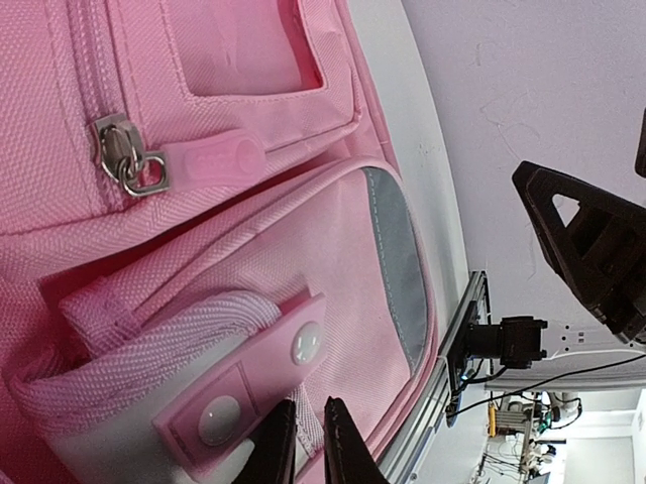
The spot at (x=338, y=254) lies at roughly 106 mm from the camera.
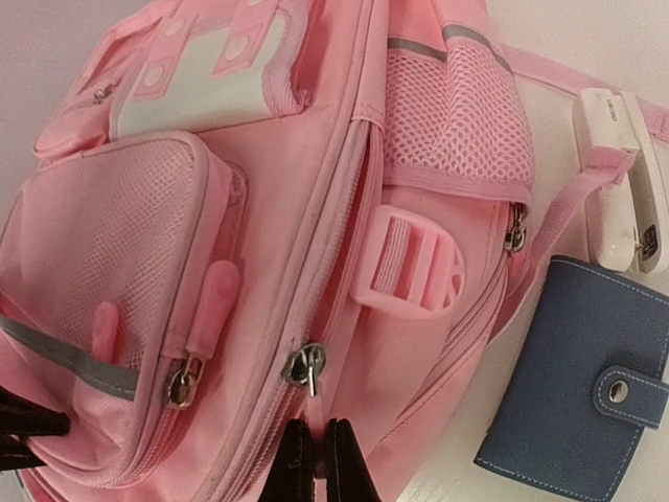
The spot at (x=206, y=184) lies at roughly 109 mm from the camera.
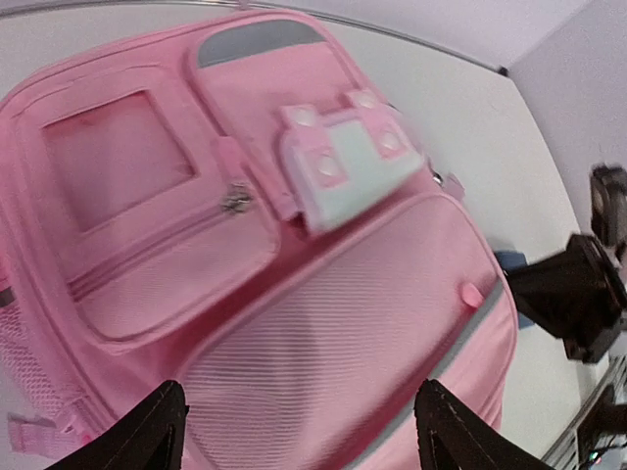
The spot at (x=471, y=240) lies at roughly 234 mm from the camera.
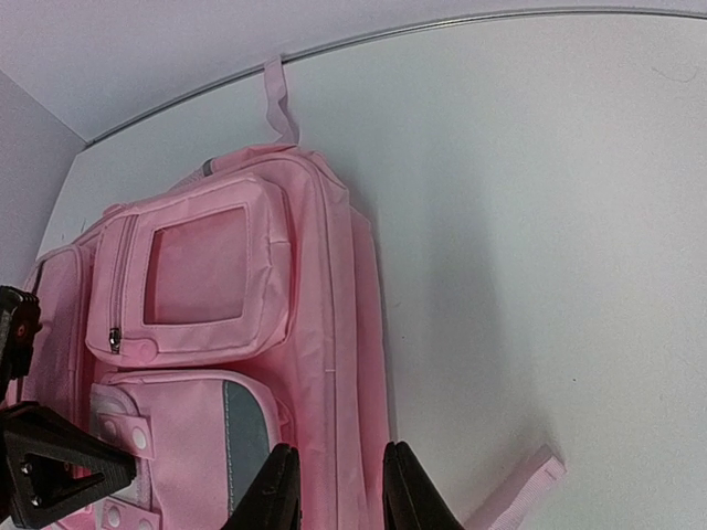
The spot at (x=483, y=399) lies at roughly 227 mm from the camera.
